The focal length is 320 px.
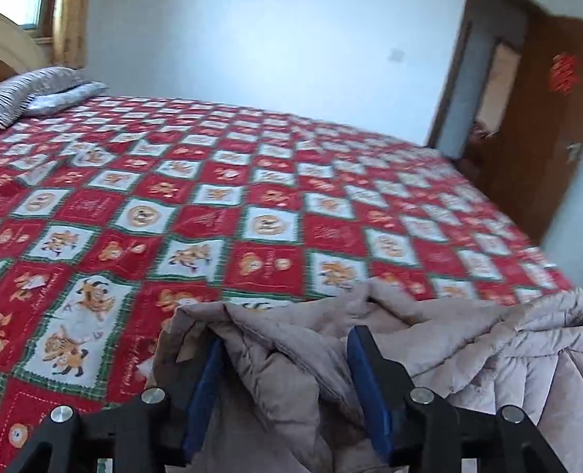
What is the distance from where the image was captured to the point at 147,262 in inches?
14.27

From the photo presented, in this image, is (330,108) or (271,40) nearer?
(271,40)

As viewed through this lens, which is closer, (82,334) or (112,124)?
(82,334)

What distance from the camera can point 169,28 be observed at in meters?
1.705

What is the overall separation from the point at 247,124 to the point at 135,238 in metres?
0.724

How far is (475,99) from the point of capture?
3.509 m

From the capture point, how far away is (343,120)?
213.8 centimetres

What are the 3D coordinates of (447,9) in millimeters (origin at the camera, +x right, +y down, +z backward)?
(1128, -1653, -1681)

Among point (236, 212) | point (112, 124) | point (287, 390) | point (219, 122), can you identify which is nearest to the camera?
point (287, 390)

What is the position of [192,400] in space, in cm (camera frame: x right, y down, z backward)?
(-2.5, 4.2, -7.2)

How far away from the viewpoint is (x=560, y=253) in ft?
5.511

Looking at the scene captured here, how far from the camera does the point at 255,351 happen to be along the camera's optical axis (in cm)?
10.3

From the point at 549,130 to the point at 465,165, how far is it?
220.3 cm

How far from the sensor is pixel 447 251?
0.531 meters

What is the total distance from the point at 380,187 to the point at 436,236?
0.211m

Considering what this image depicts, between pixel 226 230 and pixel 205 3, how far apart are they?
1990 mm

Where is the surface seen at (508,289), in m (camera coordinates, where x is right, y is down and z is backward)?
(0.384, 0.089, -0.468)

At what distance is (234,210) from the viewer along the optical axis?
0.492m

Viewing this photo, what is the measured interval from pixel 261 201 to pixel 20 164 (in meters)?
0.537

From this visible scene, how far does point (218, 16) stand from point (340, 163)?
1.642 m

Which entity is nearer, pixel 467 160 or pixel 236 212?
pixel 236 212

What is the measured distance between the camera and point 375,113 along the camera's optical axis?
211.7 cm

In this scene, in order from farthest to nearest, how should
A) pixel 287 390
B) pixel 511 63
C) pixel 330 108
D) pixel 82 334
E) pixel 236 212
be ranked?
pixel 511 63, pixel 330 108, pixel 236 212, pixel 82 334, pixel 287 390
